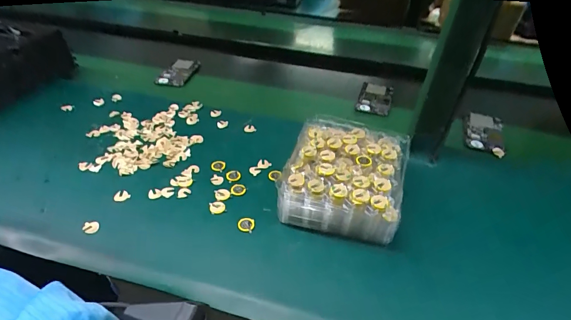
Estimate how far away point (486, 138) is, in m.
0.62
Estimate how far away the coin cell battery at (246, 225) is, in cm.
42.9
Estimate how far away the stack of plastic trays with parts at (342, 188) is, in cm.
46.9
